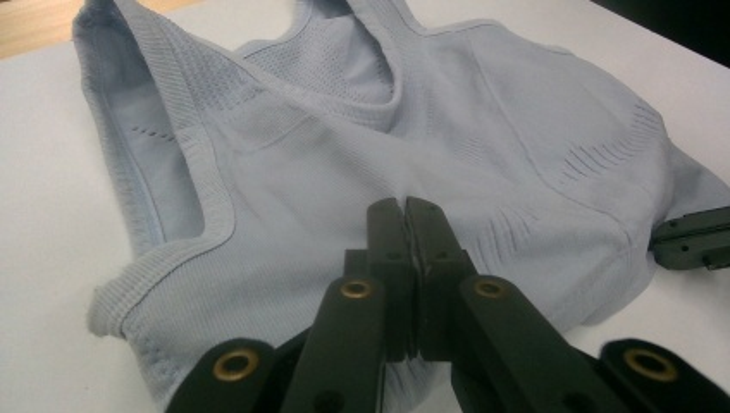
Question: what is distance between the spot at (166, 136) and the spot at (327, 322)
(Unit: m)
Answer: The distance is about 0.166 m.

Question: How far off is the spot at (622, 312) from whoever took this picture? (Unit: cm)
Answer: It's about 18.8 cm away.

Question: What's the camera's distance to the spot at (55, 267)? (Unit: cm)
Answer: That's 15.9 cm.

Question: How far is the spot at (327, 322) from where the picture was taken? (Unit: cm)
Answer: 6.3 cm, roughly.

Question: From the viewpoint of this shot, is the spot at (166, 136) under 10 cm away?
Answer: No.

